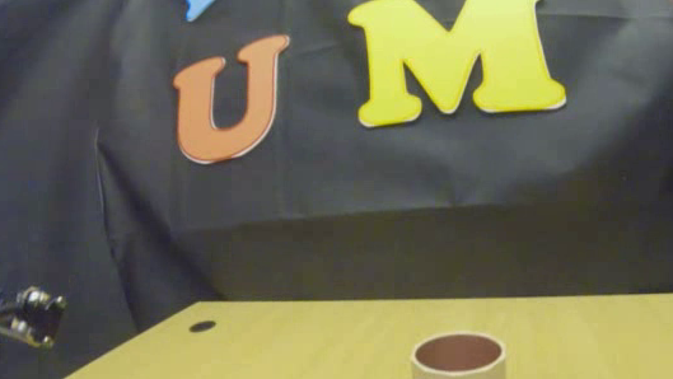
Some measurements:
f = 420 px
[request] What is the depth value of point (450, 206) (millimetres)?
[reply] That's 653 millimetres.
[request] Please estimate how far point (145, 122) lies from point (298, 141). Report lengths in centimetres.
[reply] Just about 46.8 centimetres.
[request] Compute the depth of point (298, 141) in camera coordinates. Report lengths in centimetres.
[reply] The camera is 79.7 centimetres from point (298, 141).
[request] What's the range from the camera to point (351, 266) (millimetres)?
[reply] About 727 millimetres.
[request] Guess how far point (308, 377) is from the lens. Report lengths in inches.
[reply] It's 17.4 inches away.
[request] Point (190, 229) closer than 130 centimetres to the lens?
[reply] Yes.
